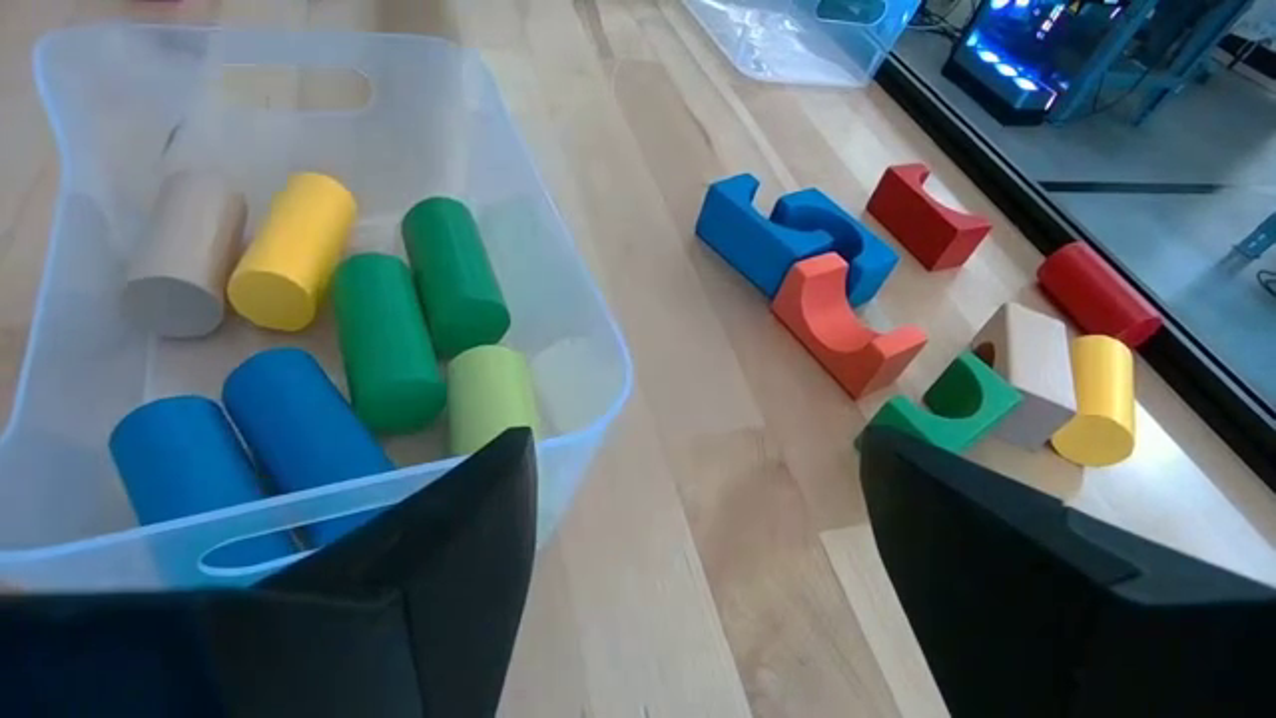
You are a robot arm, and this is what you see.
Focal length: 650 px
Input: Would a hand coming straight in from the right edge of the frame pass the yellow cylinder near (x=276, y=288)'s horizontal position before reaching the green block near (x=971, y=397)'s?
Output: no
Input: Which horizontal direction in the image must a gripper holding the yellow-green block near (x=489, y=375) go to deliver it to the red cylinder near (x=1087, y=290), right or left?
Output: right
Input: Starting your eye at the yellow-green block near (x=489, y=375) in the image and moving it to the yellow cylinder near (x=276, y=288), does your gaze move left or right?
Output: left
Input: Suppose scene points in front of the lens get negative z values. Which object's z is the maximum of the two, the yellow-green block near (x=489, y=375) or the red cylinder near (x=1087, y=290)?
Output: the yellow-green block
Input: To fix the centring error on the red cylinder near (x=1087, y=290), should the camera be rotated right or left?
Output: right
